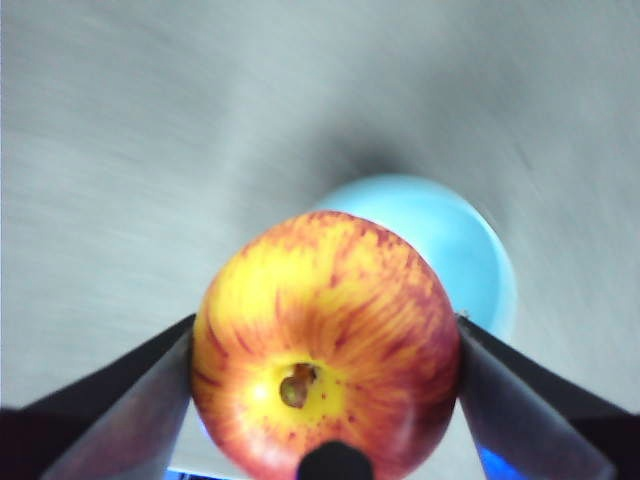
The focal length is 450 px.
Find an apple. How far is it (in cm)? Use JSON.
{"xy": [327, 339], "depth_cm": 10.0}
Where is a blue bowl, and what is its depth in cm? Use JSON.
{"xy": [418, 209], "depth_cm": 26.5}
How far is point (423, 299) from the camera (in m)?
0.104
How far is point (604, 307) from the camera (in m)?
0.322
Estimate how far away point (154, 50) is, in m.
0.270
